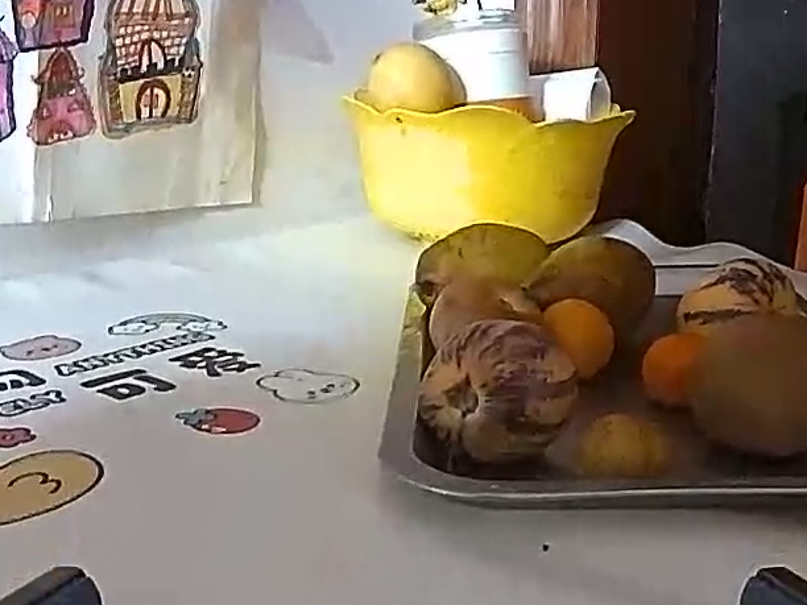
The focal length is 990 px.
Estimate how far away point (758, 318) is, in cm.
33.9
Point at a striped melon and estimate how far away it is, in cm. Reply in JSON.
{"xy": [493, 400], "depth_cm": 31.7}
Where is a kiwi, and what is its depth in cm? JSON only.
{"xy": [773, 385], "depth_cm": 31.6}
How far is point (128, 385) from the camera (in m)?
0.391
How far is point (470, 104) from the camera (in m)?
0.656
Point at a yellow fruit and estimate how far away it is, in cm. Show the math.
Location: (416, 78)
Opposite edges: (367, 77), (459, 77)
Apparent size = 459 − 367 = 92 px
Real size ≈ 6.1 cm
Distance = focal length × real size ÷ apparent size = 990 × 6.1 ÷ 92 = 65.6 cm
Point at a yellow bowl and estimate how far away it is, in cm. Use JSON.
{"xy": [487, 168], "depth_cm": 63.3}
